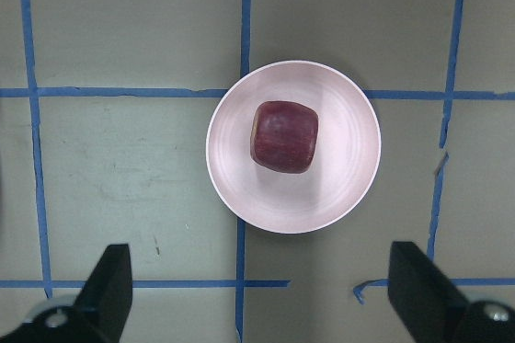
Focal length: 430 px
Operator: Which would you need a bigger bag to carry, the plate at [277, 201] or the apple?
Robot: The plate
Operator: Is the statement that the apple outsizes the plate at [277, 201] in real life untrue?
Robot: Yes
